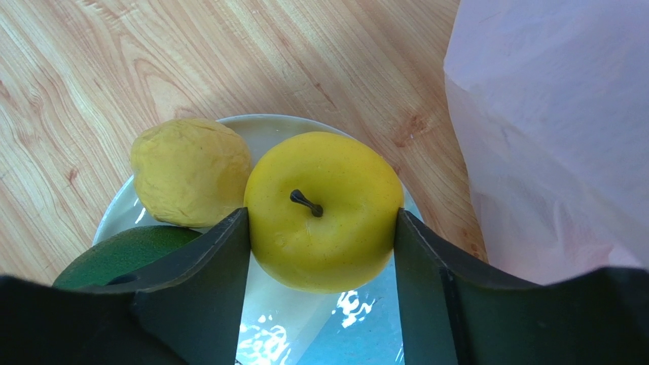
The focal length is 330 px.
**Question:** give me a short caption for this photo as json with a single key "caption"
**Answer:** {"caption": "a gripper holding a yellow fruit above a plate on a wood-grain surface"}

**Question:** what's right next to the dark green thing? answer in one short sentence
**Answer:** the lumpy yellow item is right next to it.

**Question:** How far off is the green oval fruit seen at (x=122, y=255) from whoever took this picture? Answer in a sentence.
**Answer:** The depth of the green oval fruit seen at (x=122, y=255) is 144 millimetres.

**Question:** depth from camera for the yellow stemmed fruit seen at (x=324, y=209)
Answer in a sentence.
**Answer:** Seen from the camera, the yellow stemmed fruit seen at (x=324, y=209) lies at a depth of 130 millimetres.

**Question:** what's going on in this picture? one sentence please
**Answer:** a dark gripper is holding a yellow apple-like fruit with a stem over a pale plate that also has a lumpy yellow item and a dark green rounded one, on a wood-grain surface with a whitish bag-like thing at the right.

